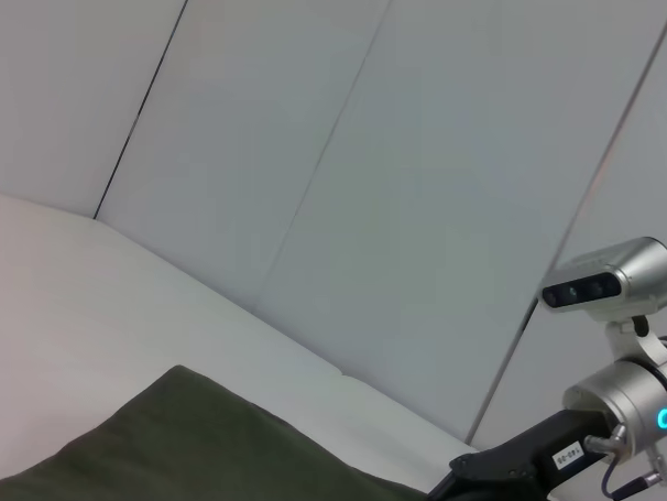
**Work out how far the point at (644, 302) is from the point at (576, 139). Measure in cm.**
Close to 39.1 cm.

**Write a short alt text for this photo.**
A tilted view of a robot arm with a camera on it, beside dark green cloth on a white surface.

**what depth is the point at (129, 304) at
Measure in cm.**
It's about 77.4 cm away.

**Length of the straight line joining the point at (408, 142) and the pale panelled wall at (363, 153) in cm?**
Roughly 7.3 cm.

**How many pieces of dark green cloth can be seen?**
Just one.

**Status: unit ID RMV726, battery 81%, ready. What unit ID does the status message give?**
RMV726

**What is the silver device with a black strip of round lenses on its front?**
It is a camera, mounted on a robot arm.

